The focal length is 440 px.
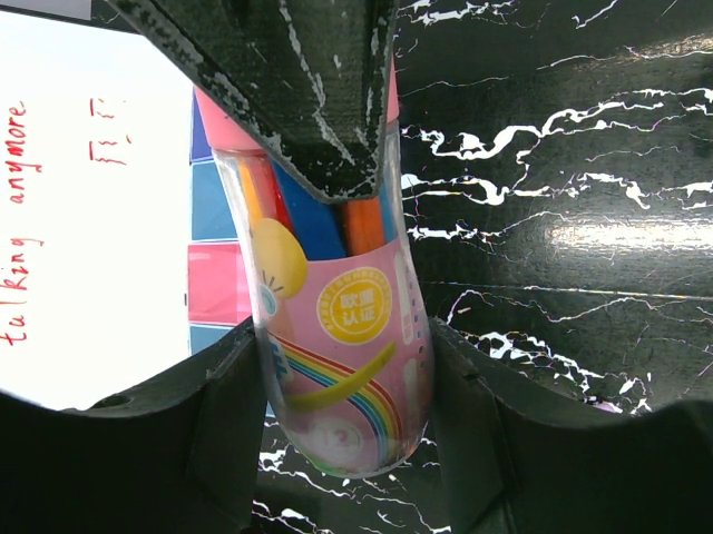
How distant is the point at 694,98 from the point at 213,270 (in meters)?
0.403

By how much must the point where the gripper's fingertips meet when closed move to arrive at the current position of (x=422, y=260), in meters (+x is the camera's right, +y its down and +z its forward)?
(0.059, -0.028, 0.235)

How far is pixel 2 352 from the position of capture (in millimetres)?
412

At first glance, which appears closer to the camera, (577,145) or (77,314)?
(577,145)

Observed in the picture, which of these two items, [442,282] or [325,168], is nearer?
[325,168]

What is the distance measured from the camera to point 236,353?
0.107 m

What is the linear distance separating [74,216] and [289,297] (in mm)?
431

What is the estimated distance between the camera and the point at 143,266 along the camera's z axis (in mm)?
446

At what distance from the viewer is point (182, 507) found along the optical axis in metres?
0.071

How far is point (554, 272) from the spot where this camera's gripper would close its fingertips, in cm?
24.7

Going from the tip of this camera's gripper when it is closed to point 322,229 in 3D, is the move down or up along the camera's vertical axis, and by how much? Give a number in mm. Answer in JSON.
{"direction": "up", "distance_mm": 28}

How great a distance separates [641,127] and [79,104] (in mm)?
504

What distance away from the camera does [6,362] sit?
41.3 cm

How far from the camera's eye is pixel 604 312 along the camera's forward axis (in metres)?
0.326

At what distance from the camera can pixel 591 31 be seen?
13.00 inches

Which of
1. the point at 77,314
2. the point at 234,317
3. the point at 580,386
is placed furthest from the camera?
the point at 77,314

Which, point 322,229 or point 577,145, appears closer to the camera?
point 322,229

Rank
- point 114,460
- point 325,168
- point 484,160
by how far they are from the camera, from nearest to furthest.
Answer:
point 114,460
point 325,168
point 484,160

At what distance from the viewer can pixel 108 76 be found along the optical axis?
0.436m

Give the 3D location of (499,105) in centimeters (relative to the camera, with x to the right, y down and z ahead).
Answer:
(11.7, -13.8, 35.7)

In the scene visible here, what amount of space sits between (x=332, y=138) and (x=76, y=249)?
0.446 meters

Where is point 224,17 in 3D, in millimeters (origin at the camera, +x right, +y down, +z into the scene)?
(-20, -39, 66)

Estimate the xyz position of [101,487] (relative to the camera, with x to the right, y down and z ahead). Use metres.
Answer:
(-0.031, 0.027, 0.053)

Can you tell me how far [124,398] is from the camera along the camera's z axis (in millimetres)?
79

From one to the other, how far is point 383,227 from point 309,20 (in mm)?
43

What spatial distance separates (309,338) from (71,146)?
45.1cm

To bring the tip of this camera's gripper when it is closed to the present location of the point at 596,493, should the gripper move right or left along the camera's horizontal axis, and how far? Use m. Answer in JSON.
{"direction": "right", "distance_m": 0.031}
